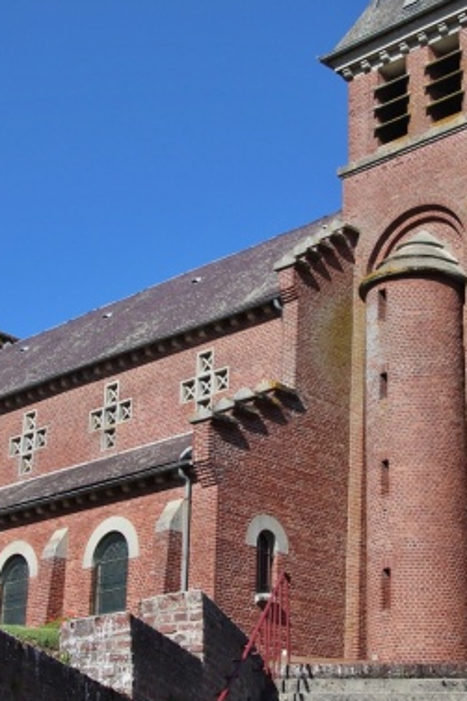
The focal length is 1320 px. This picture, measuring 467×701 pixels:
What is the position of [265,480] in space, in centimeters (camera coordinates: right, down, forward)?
(59, 238, 2434)

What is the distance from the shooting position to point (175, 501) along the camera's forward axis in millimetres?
24622

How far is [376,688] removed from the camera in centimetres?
1381

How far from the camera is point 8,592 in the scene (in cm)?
2902

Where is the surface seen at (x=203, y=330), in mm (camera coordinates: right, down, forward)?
(-635, -451, 28572)

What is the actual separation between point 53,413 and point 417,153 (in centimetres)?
1128

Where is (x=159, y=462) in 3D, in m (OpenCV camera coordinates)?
(-1.43, 2.16, 25.88)

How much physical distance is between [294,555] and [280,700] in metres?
10.6

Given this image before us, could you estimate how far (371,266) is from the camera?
2752 centimetres

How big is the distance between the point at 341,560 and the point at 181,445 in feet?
13.3

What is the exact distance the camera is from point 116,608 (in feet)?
84.3

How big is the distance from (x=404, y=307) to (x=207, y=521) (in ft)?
18.5

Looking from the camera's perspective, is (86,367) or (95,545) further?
(86,367)

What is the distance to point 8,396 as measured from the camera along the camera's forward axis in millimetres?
34019

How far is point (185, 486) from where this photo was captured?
24.5m

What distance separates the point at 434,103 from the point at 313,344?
598 cm

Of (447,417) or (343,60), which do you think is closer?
(447,417)

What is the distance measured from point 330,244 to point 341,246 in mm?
463

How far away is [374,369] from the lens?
2585 centimetres

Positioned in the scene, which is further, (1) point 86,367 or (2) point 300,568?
(1) point 86,367

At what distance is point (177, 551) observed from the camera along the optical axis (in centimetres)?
2388
